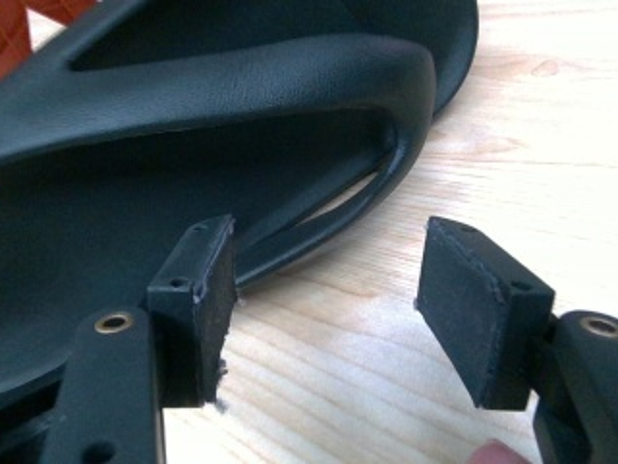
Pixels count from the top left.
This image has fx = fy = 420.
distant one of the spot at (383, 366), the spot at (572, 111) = spot at (572, 111)
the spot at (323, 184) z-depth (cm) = 19
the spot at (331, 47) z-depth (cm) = 13
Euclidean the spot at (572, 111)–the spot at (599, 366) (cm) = 18
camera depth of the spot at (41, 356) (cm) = 16
